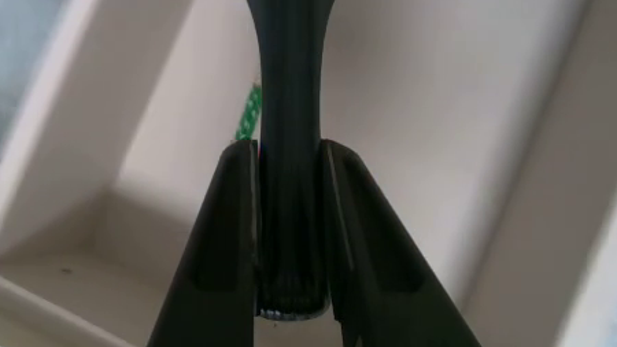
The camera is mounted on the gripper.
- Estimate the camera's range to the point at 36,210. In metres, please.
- Close to 0.290 m.
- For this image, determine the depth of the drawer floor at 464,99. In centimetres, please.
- Roughly 41.8 cm from the viewpoint.
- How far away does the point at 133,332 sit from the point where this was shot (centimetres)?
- About 28.5 cm.
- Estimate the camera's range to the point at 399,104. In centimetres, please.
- It's about 41.6 cm away.
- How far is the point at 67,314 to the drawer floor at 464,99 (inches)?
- Approximately 14.2 in.
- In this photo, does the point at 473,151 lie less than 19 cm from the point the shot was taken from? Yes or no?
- No
